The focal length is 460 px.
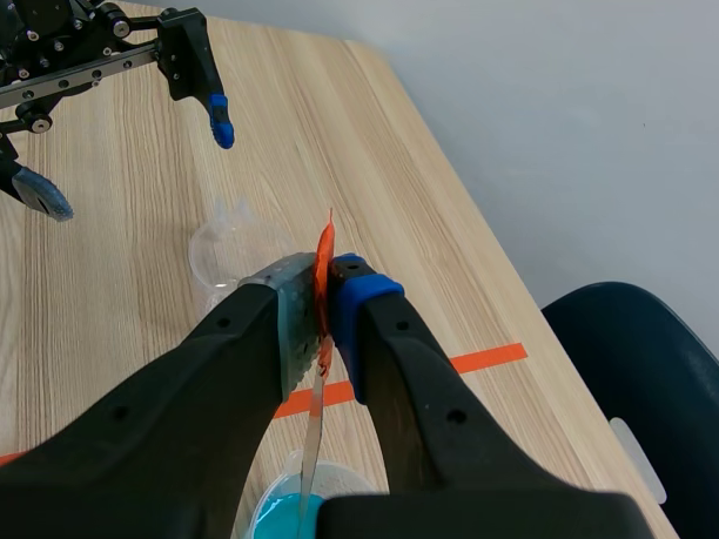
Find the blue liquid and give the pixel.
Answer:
[291, 518]

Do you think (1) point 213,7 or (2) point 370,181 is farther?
(1) point 213,7

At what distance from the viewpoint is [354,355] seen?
0.109 m

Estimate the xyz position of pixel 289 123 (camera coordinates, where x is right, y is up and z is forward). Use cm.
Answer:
(-10.0, 20.9, 65.8)

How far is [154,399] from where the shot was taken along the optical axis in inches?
2.60

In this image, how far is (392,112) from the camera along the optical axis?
2.510ft

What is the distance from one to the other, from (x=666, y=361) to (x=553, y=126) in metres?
0.515

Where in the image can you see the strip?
(314, 424)

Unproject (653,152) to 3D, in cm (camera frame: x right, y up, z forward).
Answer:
(57.7, 23.0, 87.3)

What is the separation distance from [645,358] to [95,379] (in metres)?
0.623

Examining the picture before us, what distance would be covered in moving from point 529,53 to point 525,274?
57.8 centimetres

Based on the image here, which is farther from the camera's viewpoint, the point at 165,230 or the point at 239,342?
the point at 165,230

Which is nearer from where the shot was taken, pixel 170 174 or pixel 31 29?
pixel 31 29

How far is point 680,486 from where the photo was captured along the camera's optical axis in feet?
1.787

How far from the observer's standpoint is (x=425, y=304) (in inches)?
21.52

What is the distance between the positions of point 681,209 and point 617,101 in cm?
30.0

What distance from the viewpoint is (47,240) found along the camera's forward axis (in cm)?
43.4

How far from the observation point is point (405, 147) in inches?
28.41

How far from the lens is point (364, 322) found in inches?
3.94
